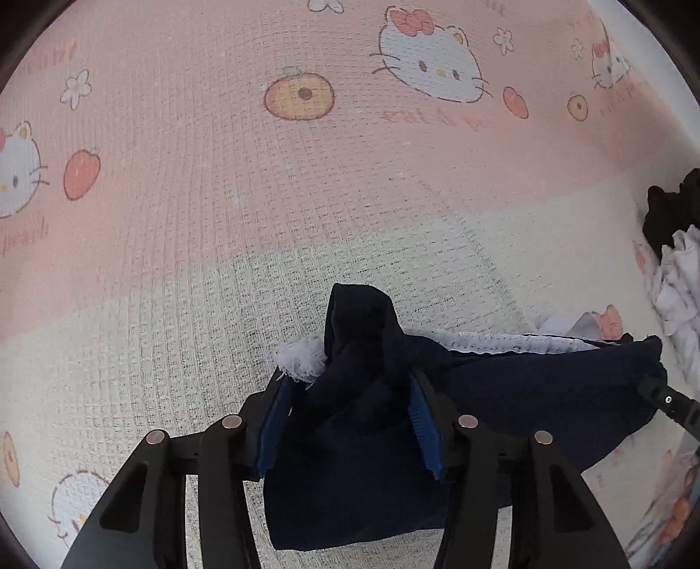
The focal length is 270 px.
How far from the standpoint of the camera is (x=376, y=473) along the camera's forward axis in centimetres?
9.6

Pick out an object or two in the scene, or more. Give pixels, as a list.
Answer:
- pink-and-cream cartoon-cat bedspread (219, 175)

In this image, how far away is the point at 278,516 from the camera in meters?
0.084

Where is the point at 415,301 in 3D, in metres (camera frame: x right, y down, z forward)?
(0.045, 0.004, 0.170)

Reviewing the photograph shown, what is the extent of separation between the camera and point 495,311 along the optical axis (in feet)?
0.561

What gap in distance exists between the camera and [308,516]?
85 mm

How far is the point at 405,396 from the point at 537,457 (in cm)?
6.0

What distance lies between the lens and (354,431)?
10.3cm

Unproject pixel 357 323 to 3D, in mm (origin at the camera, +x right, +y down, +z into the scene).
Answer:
(5, 12, 115)

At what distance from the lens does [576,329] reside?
16.2 cm

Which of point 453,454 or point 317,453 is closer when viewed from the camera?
point 453,454

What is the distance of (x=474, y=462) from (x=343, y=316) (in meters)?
0.078

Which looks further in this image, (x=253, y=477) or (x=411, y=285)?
(x=411, y=285)

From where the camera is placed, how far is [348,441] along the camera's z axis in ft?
0.335

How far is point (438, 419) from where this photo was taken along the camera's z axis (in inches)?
2.94

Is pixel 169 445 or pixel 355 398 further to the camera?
pixel 355 398

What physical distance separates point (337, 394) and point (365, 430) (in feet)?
0.066

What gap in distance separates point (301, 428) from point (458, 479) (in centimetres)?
6.9
